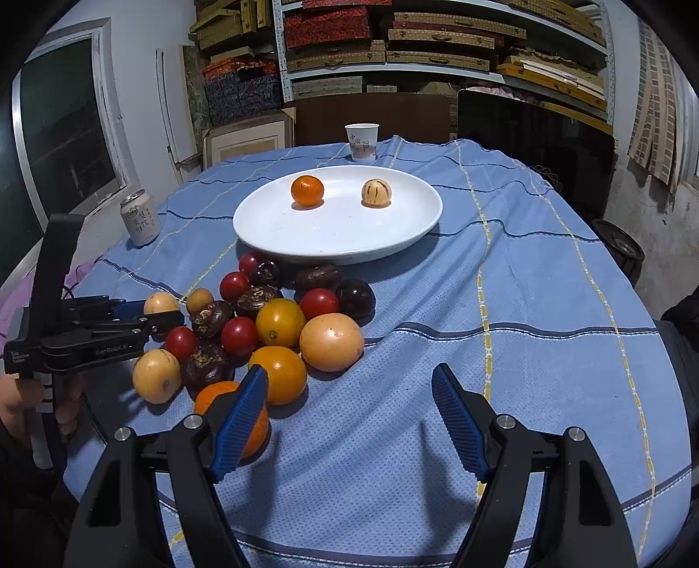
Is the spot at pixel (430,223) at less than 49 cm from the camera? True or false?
true
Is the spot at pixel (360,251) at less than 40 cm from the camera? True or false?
true
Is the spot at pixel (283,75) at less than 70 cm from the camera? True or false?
false
